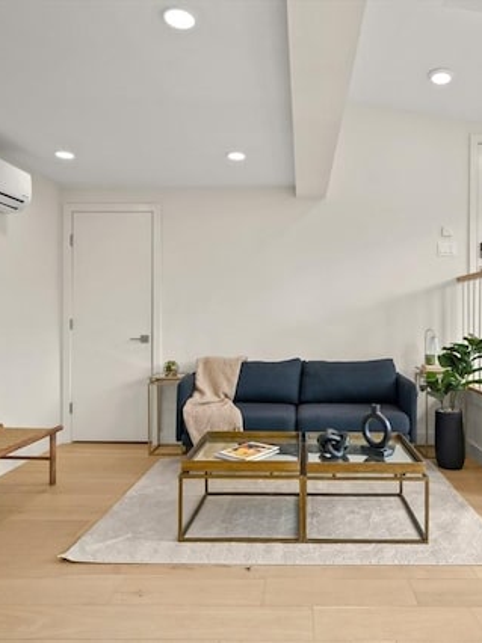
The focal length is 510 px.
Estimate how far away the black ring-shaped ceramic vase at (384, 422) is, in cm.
291.8
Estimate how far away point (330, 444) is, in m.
2.81
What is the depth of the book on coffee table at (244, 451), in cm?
278.9
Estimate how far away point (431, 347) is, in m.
4.56
